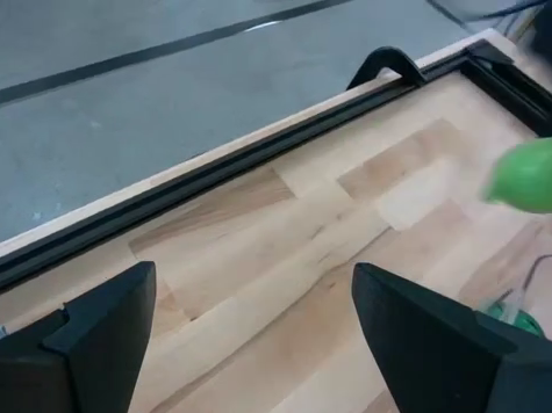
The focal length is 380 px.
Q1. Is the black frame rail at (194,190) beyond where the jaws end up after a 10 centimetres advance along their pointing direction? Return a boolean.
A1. true

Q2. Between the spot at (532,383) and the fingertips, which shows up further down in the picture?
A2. the spot at (532,383)

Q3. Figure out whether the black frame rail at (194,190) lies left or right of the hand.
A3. left

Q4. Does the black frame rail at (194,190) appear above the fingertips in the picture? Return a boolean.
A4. true

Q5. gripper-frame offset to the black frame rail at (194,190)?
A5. left by 3.7 centimetres, down by 4.8 centimetres and forward by 24.7 centimetres

